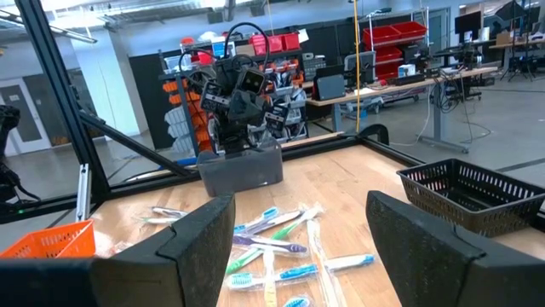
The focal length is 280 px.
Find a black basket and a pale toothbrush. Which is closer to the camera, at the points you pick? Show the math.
Black basket: at (473, 196), depth ≈ 42.3 cm
Pale toothbrush: at (339, 263), depth ≈ 34.2 cm
Comparison: 34.2 < 42.3
Answer: pale toothbrush
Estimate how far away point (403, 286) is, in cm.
8.1
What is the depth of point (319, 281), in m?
0.324
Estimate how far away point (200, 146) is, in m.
2.873
